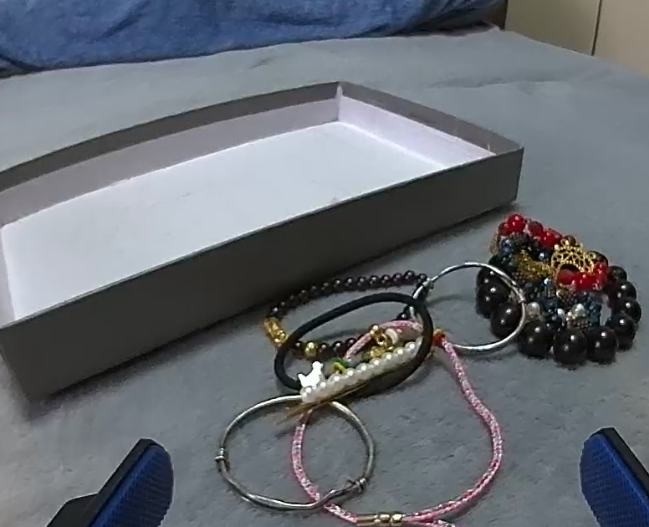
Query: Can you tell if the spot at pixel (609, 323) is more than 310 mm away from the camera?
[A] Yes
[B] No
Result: B
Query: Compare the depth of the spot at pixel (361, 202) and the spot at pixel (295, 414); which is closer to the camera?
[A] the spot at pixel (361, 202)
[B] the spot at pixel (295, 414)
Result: B
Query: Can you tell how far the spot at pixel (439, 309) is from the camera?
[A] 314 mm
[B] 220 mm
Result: B
